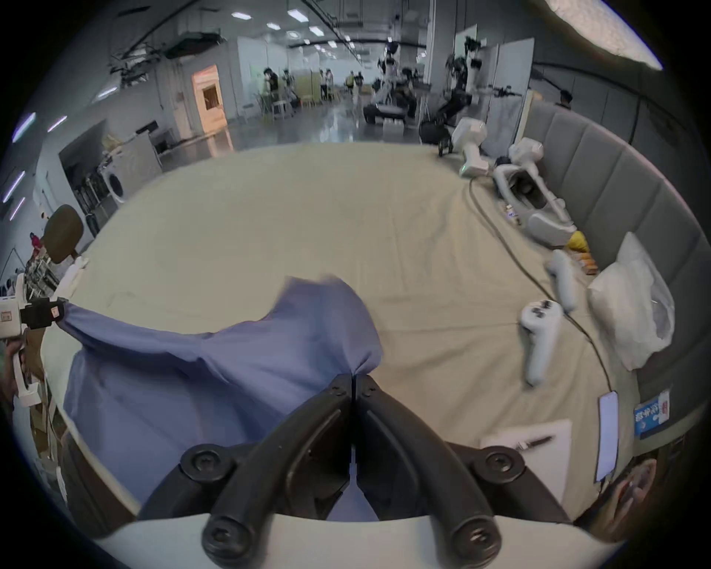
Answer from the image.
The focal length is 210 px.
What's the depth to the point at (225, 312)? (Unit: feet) 0.8 ft
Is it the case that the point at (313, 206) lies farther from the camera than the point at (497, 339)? yes
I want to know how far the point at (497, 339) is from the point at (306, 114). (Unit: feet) 19.1 ft
